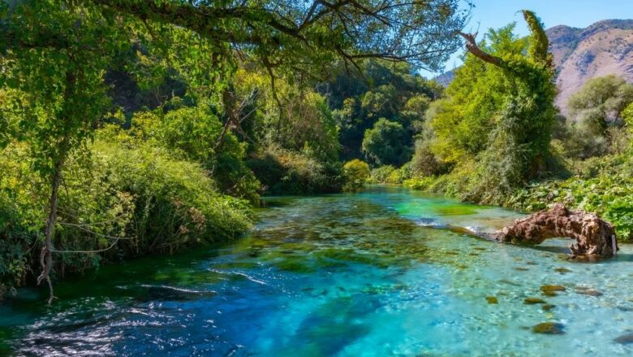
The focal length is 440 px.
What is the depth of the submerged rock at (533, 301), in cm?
598.6
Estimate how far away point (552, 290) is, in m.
6.43
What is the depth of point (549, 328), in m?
5.02
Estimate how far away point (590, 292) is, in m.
6.21
